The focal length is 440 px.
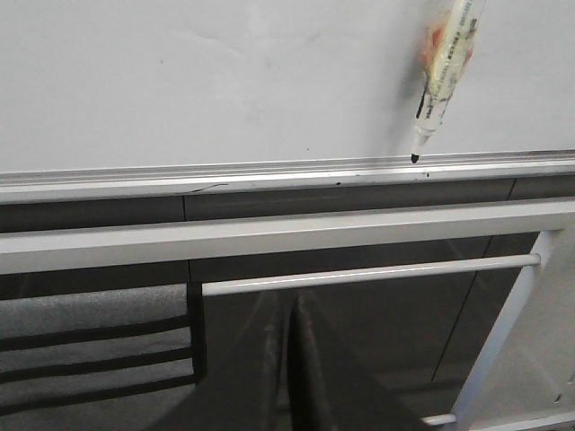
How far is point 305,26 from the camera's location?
0.786 feet

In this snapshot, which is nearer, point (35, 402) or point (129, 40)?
point (129, 40)

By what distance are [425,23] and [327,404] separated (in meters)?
0.24

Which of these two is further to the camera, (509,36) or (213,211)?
(213,211)

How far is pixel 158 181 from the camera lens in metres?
0.28

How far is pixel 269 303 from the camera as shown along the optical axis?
102 mm

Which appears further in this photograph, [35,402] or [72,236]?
[35,402]

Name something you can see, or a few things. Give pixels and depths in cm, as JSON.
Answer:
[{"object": "board", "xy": [224, 82], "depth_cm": 25.0}]

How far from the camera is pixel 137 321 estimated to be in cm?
35.0

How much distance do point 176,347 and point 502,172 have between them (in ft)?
0.96

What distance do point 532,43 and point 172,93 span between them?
0.708 ft

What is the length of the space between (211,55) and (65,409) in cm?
34.8

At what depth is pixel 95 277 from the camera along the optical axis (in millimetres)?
323

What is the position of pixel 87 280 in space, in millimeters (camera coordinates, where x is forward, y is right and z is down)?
(324, -146, 60)

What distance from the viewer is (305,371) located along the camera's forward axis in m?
0.08

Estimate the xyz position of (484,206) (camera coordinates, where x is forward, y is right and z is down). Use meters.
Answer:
(0.340, 0.150, 0.007)

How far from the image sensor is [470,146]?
30.7cm

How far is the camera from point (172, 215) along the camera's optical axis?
0.999 feet
